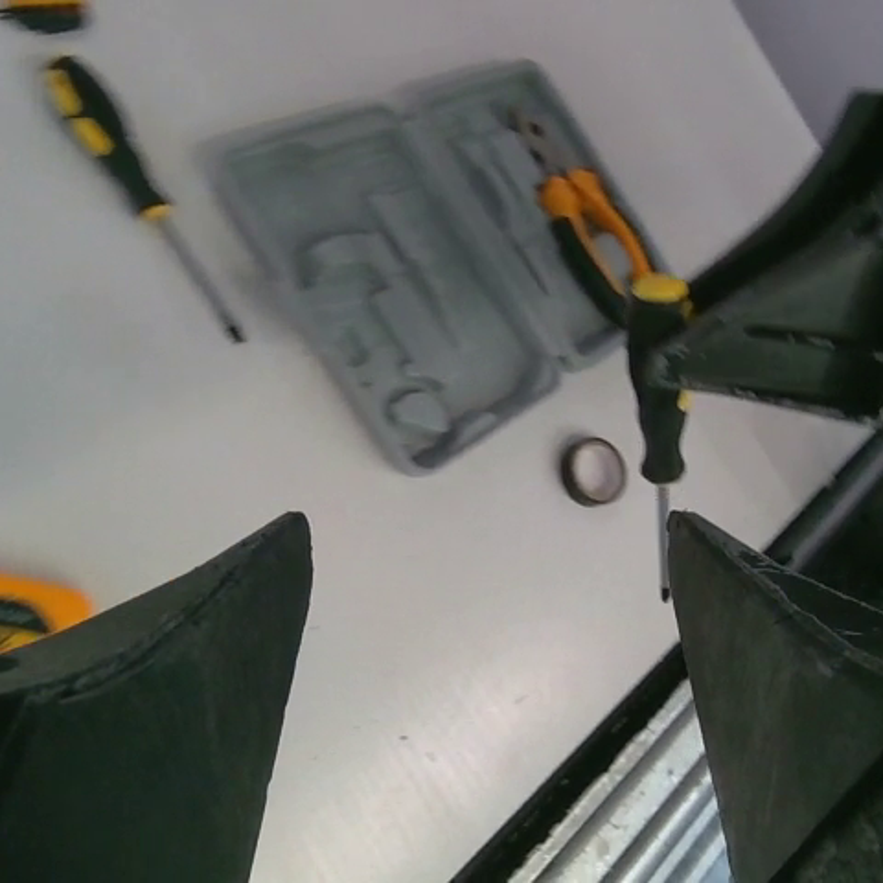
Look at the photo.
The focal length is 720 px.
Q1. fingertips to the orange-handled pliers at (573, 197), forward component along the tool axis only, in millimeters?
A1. 341 mm

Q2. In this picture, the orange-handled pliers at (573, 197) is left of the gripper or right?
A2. right

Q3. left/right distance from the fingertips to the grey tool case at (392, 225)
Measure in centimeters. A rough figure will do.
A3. left 6 cm

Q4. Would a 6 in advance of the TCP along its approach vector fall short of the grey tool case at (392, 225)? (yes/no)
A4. yes

